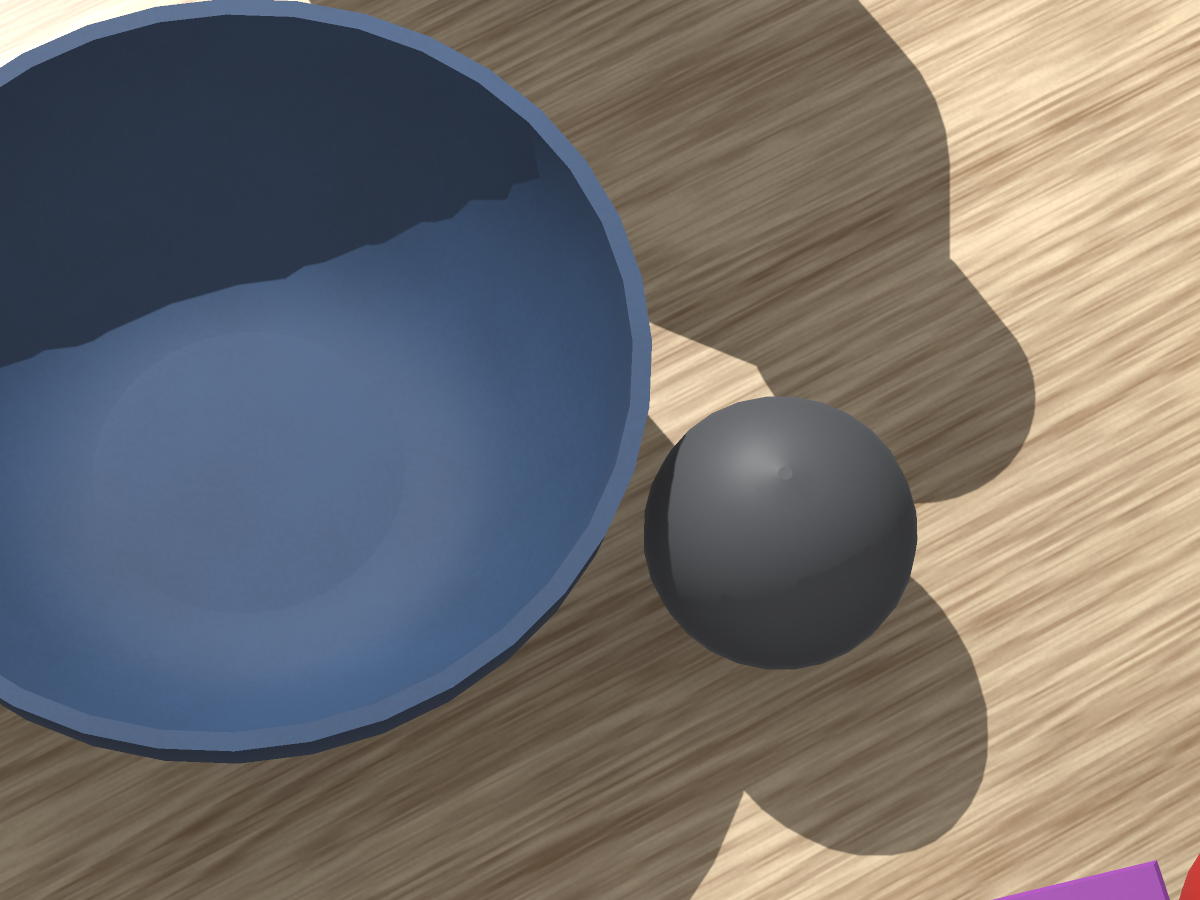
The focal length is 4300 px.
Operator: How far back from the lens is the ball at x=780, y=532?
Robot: 25.6 in
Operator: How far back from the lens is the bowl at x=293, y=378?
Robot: 27.7 in
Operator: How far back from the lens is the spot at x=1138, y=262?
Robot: 28.3 in
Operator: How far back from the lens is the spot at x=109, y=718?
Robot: 25.9 in
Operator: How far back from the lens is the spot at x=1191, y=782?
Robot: 26.7 in
